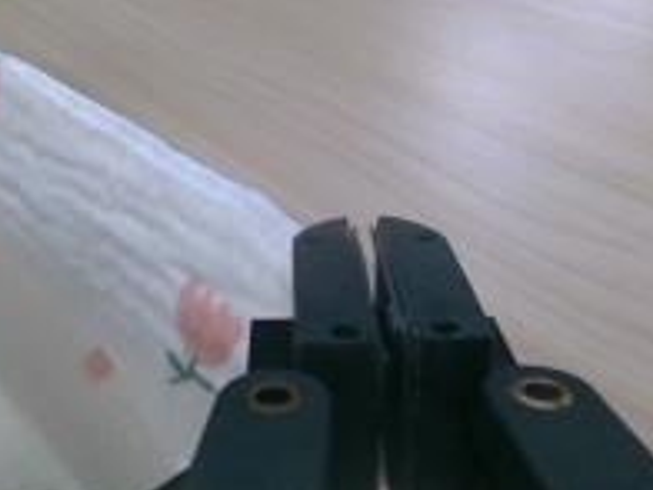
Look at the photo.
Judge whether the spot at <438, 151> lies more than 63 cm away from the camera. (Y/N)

N

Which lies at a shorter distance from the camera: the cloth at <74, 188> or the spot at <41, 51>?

Should be the cloth at <74, 188>.

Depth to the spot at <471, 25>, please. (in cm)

It's about 41 cm away.

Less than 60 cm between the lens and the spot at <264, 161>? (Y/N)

Y

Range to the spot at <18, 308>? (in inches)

11 in.

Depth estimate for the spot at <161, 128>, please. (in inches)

Around 14 in.

